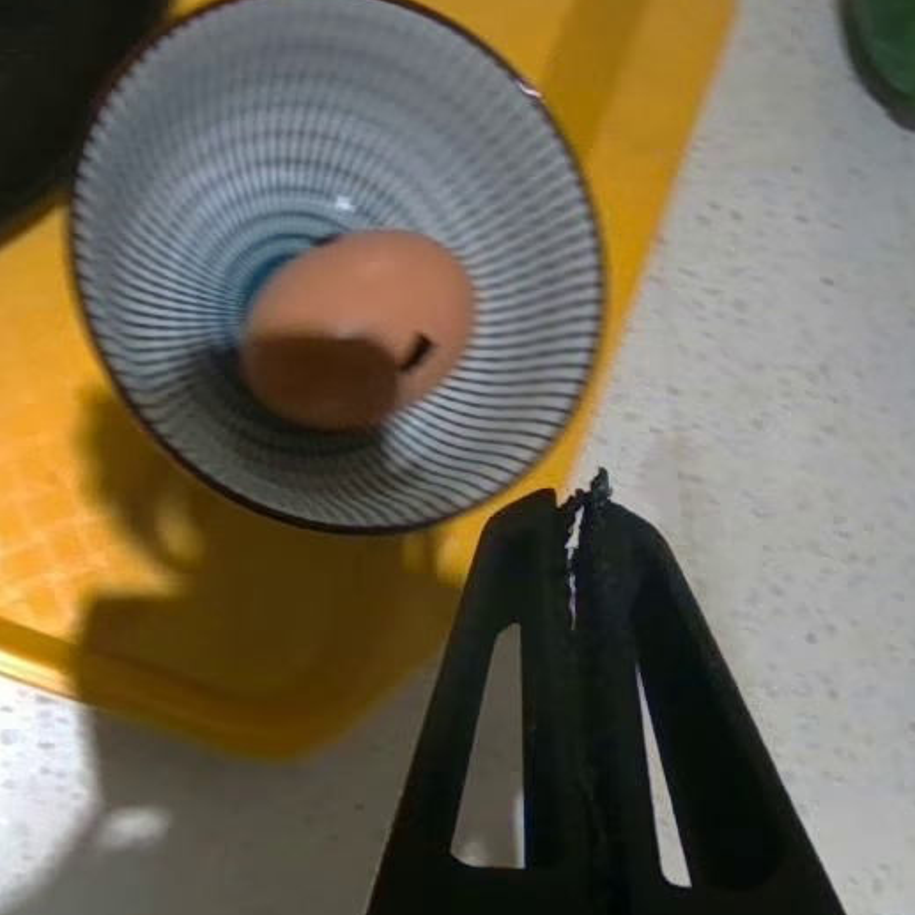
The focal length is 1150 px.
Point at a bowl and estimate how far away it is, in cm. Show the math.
Position in the image: (314, 115)
Opposite edges: (75, 259), (600, 259)
Size in the image = 600 − 75 = 525 px
Physical size ≈ 11.6 cm
Distance from the camera = focal length × physical size / size in the image = 1150 × 11.6 / 525 = 25.4 cm
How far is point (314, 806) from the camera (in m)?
0.30
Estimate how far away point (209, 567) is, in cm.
29.1
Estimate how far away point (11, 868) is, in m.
0.28
